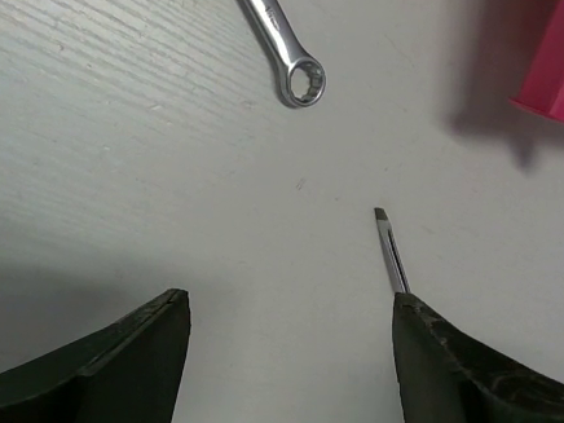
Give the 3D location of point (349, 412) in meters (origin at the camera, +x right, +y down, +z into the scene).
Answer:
(0.044, 0.129, 0.317)

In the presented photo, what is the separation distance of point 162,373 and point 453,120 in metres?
0.251

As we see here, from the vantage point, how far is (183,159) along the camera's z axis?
0.230 m

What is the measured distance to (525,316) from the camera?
0.399 metres

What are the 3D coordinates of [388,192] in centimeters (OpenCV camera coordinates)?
(6.3, -1.1, 29.7)

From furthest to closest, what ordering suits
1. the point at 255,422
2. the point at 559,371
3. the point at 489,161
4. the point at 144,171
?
the point at 559,371 > the point at 489,161 > the point at 255,422 > the point at 144,171

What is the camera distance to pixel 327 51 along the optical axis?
0.845 feet

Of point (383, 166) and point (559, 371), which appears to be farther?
point (559, 371)

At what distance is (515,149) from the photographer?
34.8 cm

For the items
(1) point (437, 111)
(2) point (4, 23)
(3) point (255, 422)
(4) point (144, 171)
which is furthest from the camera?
(1) point (437, 111)

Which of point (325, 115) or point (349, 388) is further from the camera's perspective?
point (349, 388)

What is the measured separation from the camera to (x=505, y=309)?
38.2cm

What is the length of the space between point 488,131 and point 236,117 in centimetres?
18.1

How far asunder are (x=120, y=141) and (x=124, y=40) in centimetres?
4.0

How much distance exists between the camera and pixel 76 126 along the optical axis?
206mm

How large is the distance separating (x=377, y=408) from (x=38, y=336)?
8.56 inches

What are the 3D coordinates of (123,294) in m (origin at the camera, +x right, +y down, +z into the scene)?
(-0.071, 0.037, 0.228)

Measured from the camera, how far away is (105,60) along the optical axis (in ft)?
0.679

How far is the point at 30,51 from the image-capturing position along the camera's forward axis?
19.4cm

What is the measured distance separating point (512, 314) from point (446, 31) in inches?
8.93

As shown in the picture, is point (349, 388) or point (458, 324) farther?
point (458, 324)

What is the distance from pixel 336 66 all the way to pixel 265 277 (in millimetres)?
114

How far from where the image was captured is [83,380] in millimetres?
82
